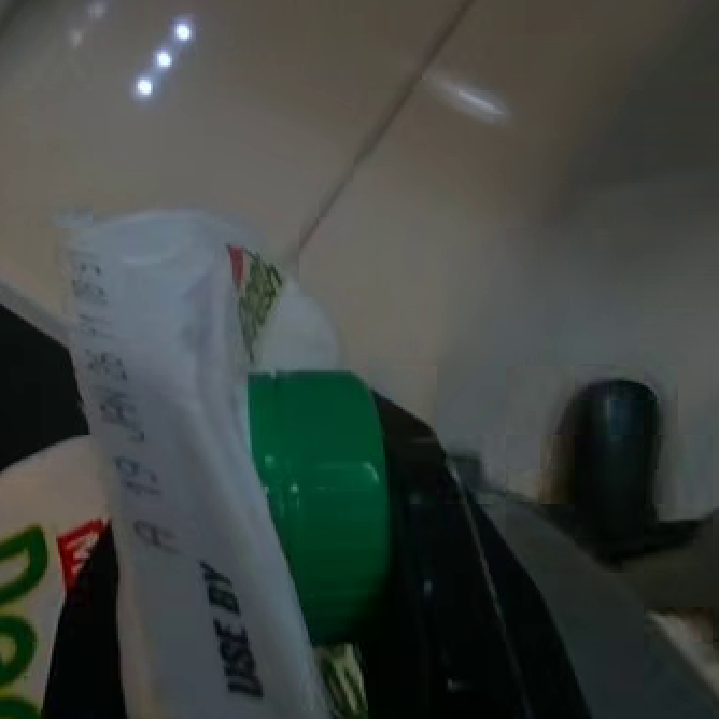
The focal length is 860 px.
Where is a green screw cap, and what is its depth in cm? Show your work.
Location: (323, 491)
Edge pixels: (310, 370), (337, 642)
Size in pixels = sqrt((337 - 310)**2 + (642 - 370)**2) = 273 px
Real size ~ 2.6 cm
Depth = focal length * real size / size in pixels = 860 * 2.6 / 273 = 8.2 cm
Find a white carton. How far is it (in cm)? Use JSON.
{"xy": [177, 524], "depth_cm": 6.7}
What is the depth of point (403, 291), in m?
0.61
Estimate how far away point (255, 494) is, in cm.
7.1
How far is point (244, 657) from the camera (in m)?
0.06
